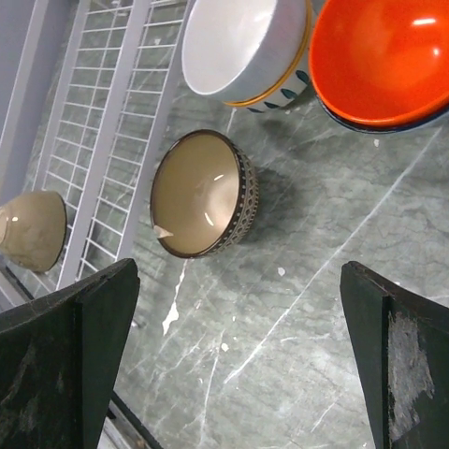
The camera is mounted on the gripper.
If one arm comes in from the left edge of the photo and another from the right, which arm is nearer to the orange bowl near (392,61), left or right?
A: right
B: left
=> A
If the orange bowl near (392,61) were pushed directly away from the centre of the photo, which way would it move in the image, right or left?
A: right
B: left
=> A
